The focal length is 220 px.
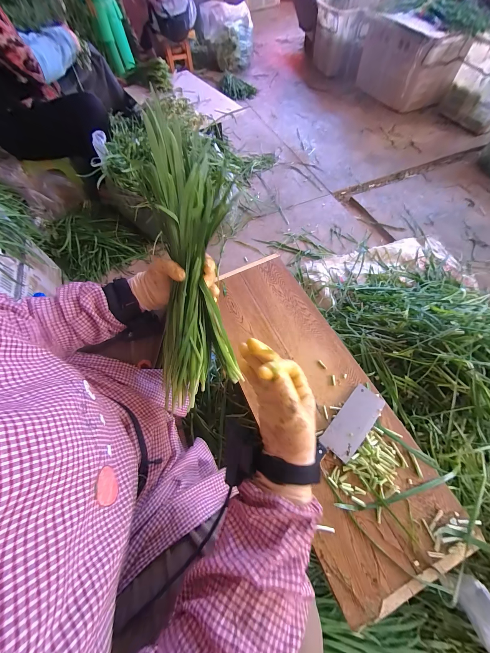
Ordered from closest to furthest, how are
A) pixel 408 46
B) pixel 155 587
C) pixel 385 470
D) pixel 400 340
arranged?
pixel 155 587
pixel 385 470
pixel 400 340
pixel 408 46

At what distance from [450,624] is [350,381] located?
2.005 ft

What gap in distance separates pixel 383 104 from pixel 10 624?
2.675 meters

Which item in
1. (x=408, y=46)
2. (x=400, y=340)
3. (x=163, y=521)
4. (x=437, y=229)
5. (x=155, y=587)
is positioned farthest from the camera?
(x=408, y=46)

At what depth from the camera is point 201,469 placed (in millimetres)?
477

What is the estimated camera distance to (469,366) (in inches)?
21.45

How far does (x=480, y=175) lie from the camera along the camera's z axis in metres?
1.319

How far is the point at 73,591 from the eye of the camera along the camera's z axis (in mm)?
166

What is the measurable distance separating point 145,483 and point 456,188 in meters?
1.938

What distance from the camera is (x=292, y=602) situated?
8.61 inches

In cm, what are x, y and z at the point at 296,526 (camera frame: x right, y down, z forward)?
(5.4, 20.9, 23.4)

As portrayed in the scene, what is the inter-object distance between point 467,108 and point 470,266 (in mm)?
1369

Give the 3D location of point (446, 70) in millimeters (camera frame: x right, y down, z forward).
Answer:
(1307, -1664, 1458)

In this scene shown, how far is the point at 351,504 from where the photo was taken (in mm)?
458

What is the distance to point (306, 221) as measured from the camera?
1.190 meters

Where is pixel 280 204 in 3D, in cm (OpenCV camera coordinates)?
(20.1, -68.9, 126.7)

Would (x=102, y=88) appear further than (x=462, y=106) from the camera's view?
No

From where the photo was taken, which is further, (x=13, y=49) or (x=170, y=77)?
(x=170, y=77)

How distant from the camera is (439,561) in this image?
16.48 inches

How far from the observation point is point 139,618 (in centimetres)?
26.2

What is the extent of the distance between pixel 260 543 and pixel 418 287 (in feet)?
3.577

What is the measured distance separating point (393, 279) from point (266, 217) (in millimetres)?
710

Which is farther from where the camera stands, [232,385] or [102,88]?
[102,88]
